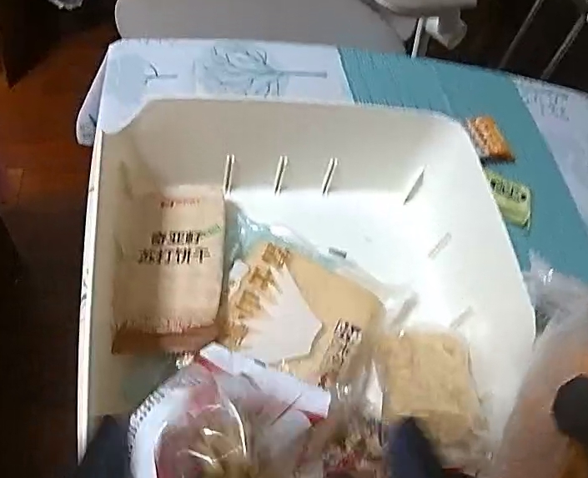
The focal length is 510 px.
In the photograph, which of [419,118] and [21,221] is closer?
[419,118]

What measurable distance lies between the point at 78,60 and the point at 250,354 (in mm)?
1379

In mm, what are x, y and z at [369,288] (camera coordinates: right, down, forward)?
(52, 33, 351)

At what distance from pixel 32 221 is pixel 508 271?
103.6 cm

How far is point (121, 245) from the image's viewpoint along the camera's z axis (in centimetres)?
31.9

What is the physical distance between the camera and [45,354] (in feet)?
2.886

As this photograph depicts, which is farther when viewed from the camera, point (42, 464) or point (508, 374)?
point (42, 464)

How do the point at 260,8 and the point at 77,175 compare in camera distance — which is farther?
the point at 77,175

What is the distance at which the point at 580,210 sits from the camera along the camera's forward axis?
48.1cm

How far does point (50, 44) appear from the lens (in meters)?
1.393

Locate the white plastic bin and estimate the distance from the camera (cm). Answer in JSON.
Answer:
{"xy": [497, 267], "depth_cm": 31.2}

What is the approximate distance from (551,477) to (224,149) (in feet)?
0.962

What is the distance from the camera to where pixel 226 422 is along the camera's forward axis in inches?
8.71

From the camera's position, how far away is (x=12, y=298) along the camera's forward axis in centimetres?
92.7

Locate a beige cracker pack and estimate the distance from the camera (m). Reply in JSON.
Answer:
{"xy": [173, 267], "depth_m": 0.313}

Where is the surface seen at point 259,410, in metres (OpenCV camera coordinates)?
(-0.015, 0.078, 0.228)

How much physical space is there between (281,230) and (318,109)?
9.2 centimetres

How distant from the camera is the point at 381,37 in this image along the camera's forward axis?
0.905m

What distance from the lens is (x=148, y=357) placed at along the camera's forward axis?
0.947 feet
